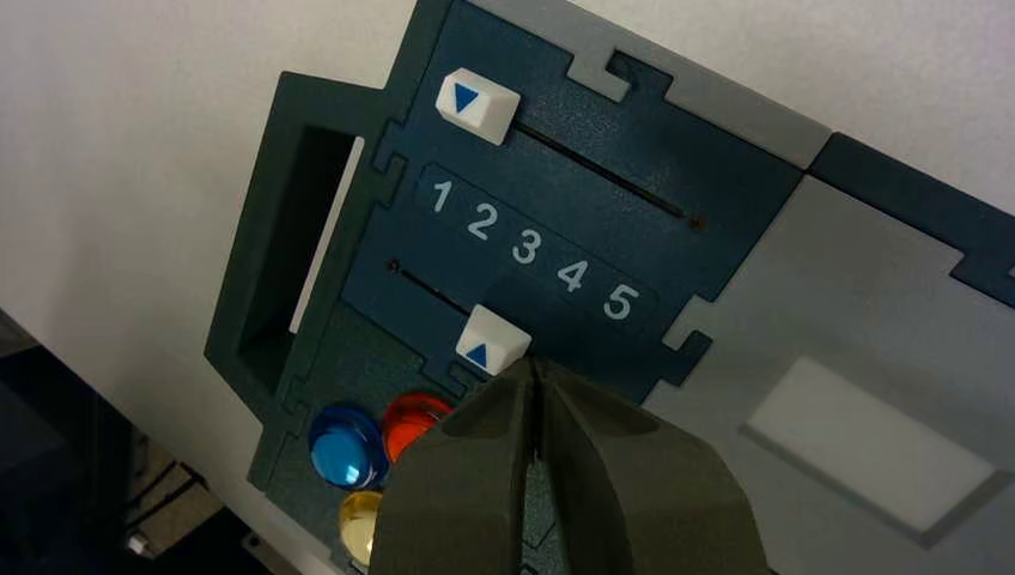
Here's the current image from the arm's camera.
- What's the grasp width for the top slider at pixel (476, 107)?
- 0.7 inches
- Of the bottom slider at pixel (491, 339) and the top slider at pixel (476, 107), which lies nearer to the camera?
- the top slider
